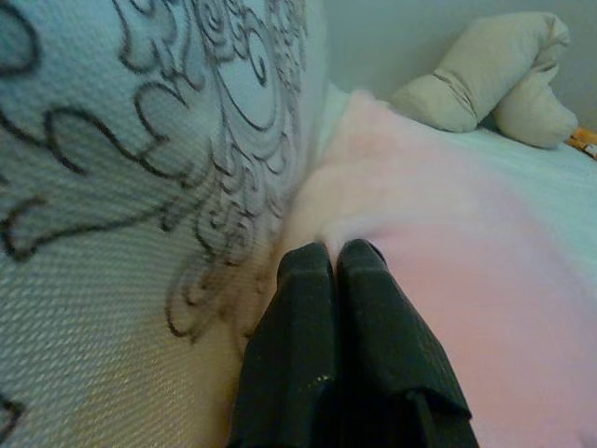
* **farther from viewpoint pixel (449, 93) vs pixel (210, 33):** Pixel (449, 93).
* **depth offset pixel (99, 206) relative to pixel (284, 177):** -9.7cm.
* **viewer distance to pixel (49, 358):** 7.1cm.
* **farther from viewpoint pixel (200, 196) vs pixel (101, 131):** Pixel (200, 196).
